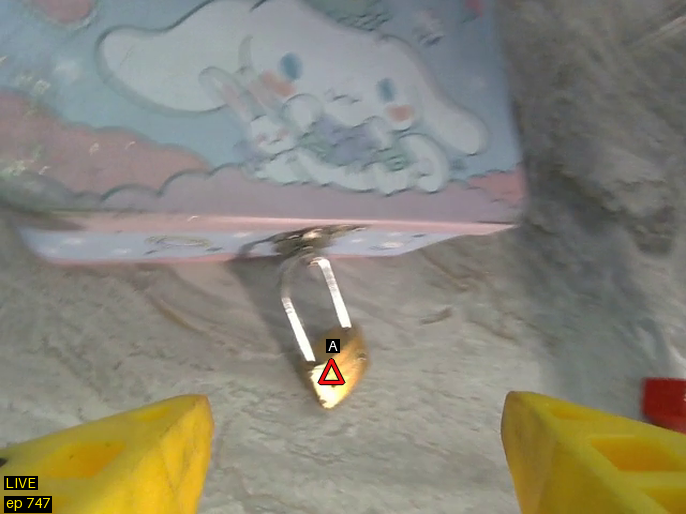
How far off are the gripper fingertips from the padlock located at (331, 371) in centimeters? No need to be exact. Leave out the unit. 8
